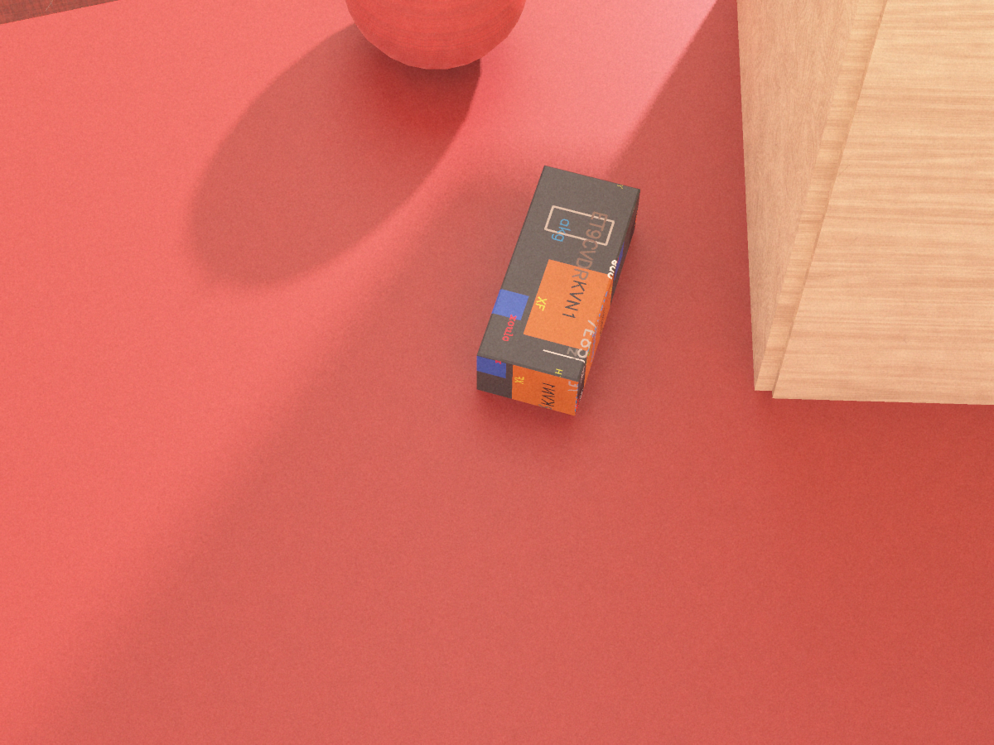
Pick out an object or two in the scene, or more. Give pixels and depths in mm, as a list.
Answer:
- box (557, 290): 755 mm

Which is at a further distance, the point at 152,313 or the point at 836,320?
the point at 152,313

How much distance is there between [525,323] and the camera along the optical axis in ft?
2.452

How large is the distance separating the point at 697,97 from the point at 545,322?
0.517 ft

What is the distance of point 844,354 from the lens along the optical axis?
0.733 metres

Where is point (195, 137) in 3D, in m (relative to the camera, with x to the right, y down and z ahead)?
(-0.134, -0.104, 0.828)

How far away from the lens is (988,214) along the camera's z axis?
647mm

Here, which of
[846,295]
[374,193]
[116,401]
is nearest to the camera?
[846,295]

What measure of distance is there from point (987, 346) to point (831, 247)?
0.098m

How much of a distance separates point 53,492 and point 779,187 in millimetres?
309

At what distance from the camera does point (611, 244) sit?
2.514 ft

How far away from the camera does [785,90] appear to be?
2.312 ft

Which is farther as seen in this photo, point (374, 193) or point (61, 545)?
point (374, 193)

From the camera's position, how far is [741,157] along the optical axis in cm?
82.5

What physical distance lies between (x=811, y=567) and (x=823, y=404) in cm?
7.3

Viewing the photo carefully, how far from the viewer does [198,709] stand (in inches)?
27.46

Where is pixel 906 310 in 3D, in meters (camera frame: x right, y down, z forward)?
(0.154, -0.023, 0.703)

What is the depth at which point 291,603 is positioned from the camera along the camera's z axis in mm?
719
